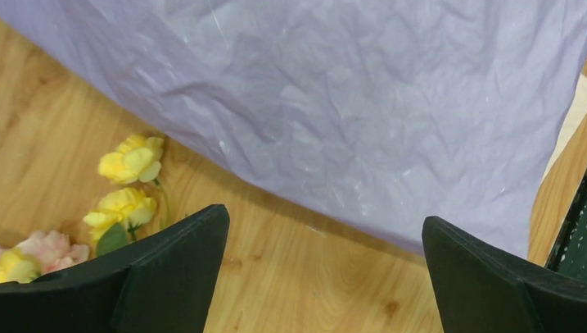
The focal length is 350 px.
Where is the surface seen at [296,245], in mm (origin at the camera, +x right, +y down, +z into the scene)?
(4, 79, 350)

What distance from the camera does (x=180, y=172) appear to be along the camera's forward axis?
14.68 inches

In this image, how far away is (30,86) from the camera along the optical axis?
1.333 ft

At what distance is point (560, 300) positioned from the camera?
60 mm

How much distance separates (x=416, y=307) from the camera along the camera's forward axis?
32.8 cm

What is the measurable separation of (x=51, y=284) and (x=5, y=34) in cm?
46.3

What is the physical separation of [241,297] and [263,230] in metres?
0.072

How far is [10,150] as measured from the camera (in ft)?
1.344

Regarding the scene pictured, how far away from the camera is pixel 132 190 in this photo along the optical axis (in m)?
0.350

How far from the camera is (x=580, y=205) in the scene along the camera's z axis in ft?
0.996

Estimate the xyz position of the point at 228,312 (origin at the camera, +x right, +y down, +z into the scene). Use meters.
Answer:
(-0.066, 0.149, 0.362)

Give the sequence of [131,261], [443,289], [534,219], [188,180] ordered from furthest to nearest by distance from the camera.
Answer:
[188,180] → [534,219] → [443,289] → [131,261]

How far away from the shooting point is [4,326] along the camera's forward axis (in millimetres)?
55

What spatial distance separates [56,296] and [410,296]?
0.324 metres

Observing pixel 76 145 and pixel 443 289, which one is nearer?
pixel 443 289

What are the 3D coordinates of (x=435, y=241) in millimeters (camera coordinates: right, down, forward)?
(53, 28, 126)

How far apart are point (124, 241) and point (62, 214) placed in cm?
11.9

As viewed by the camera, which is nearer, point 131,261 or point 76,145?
point 131,261

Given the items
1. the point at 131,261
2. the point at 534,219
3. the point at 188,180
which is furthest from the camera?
the point at 188,180

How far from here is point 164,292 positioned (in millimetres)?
104

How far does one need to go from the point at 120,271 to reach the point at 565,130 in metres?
0.372

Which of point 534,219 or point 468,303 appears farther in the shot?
point 534,219

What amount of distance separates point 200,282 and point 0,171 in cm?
40.0
